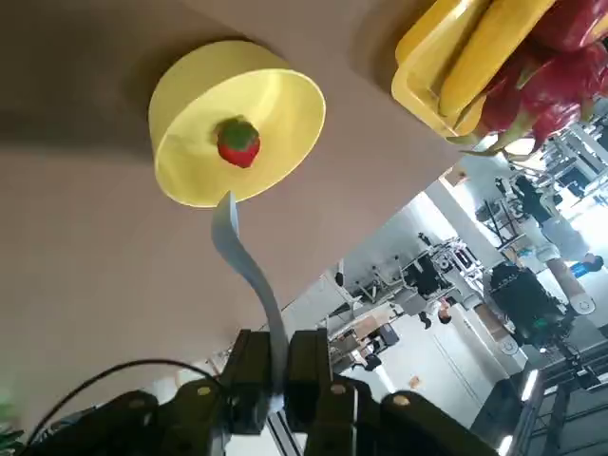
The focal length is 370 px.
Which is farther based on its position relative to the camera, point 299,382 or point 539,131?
point 539,131

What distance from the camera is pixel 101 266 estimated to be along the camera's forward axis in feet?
1.134

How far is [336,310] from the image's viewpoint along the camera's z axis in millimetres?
2819

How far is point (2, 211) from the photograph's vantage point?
236 mm

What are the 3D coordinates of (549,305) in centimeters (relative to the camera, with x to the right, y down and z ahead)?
(123.6, 37.5, 185.5)

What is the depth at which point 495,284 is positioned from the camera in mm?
1990

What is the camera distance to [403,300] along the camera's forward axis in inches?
215.01

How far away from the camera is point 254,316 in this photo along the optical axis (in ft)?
2.710

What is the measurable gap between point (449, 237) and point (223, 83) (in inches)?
235.41

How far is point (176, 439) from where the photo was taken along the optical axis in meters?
0.082

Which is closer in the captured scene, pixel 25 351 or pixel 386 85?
pixel 386 85

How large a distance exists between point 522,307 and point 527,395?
512.9cm

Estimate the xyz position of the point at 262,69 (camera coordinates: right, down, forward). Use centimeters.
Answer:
(-2.3, -8.5, 19.2)

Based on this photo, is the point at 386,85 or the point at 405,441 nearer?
the point at 405,441

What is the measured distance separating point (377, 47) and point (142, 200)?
0.227 metres

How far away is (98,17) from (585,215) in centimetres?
620.7

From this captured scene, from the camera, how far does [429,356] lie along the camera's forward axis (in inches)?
244.80

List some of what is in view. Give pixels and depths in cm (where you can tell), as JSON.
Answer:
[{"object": "yellow bowl", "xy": [275, 95], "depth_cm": 26.7}, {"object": "pale spoon", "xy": [245, 261]}]
